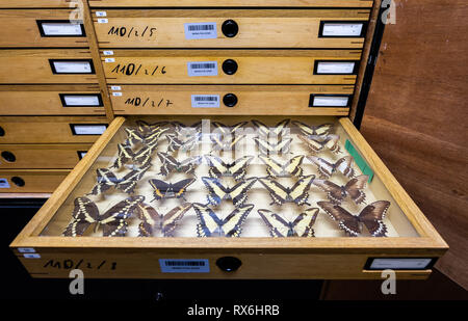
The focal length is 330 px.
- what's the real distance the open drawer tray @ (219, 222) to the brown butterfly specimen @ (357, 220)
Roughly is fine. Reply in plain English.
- 180 millimetres
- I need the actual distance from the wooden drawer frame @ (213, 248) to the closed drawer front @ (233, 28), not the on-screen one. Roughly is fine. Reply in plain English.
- Estimated: 372 millimetres.
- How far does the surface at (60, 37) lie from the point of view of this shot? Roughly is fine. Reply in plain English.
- Approximately 571 millimetres.
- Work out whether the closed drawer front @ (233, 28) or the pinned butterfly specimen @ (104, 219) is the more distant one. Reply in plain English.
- Probably the closed drawer front.
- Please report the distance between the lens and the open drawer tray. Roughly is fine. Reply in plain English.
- I'd say 426 millimetres.
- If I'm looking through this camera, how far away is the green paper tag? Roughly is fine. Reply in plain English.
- It's 541 millimetres away.
